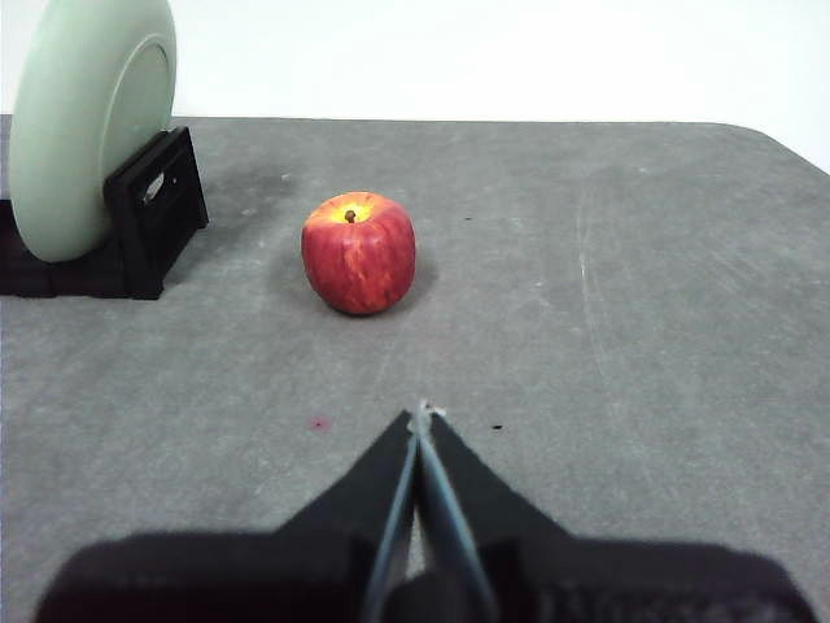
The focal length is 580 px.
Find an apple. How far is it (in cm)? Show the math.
Location: (359, 253)
Opposite edges: (358, 192), (358, 316)
Size in the image = 316 - 192 = 124 px
Real size: about 7.8 cm
Distance from the camera = focal length * real size / size in the image = 580 * 7.8 / 124 = 36.5 cm
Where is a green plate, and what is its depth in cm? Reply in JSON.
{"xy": [84, 123], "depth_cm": 31.0}
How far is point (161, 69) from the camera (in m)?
0.39
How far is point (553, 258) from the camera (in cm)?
43.7
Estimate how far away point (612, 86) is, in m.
0.70
